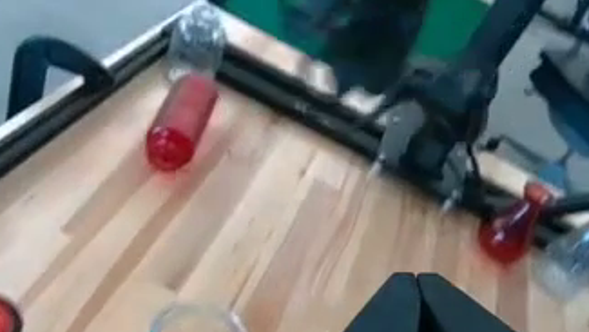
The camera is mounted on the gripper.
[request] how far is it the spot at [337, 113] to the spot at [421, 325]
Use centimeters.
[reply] About 73.7 cm
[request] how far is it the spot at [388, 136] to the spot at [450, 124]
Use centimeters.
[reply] About 9.3 cm
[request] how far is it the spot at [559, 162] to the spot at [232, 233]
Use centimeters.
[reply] About 228.1 cm
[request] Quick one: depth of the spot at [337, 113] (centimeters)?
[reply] About 81.0 cm
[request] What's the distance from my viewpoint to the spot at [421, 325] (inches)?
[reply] About 3.2 in
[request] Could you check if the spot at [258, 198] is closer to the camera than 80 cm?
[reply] Yes
